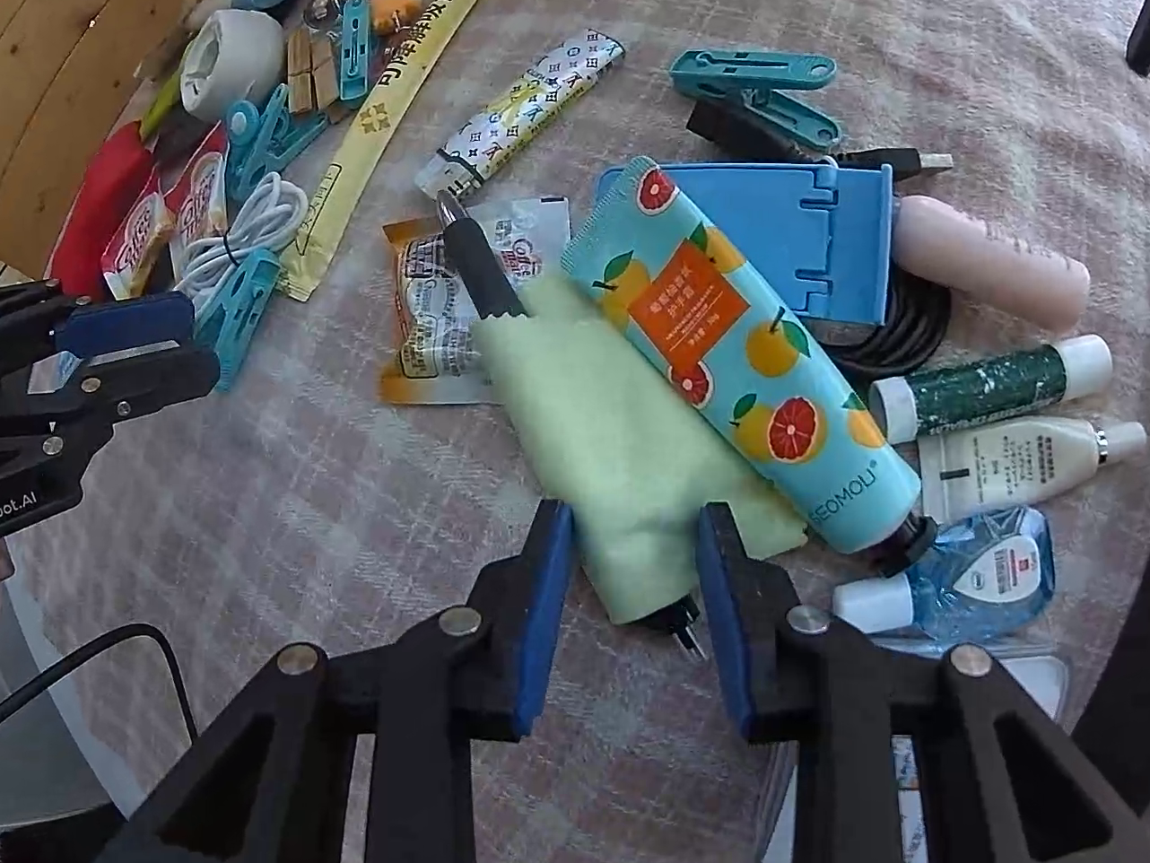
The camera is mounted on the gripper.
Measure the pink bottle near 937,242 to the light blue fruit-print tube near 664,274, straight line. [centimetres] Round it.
7

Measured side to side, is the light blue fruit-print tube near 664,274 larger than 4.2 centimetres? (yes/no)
No.

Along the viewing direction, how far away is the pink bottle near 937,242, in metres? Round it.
0.11

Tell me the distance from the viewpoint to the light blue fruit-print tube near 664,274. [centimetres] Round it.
13

